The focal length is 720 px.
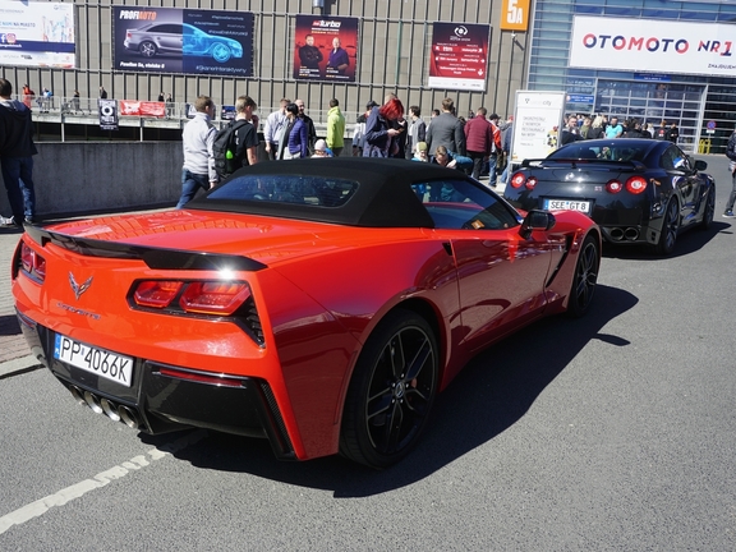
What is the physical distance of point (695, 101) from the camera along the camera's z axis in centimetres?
4179

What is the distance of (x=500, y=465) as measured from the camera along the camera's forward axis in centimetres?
330

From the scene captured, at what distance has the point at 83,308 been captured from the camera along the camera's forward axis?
2.88m

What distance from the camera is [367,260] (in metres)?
3.06

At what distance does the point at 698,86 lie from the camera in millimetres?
41508

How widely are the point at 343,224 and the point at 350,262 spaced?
0.52 m

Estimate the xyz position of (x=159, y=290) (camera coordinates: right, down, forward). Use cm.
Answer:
(-79, 6, 271)

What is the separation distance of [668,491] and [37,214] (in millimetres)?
9480

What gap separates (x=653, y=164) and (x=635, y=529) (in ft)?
22.2

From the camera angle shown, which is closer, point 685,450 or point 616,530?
point 616,530

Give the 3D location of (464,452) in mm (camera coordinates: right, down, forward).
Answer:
(457, 839, 3426)

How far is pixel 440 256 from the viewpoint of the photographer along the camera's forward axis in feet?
11.6

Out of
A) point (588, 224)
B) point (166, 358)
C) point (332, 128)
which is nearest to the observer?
point (166, 358)

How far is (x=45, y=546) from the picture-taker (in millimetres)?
2574

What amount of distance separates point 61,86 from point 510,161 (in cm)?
4054

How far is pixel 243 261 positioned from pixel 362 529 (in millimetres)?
1114

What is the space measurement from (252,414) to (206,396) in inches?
7.1

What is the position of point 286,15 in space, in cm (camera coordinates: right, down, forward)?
(-508, -1626, 4513)

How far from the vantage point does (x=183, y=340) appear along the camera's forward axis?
264cm

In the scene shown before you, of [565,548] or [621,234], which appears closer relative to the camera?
[565,548]

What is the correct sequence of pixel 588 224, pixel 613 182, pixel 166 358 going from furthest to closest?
pixel 613 182
pixel 588 224
pixel 166 358

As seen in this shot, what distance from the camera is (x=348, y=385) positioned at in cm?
288

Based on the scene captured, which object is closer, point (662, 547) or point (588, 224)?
point (662, 547)
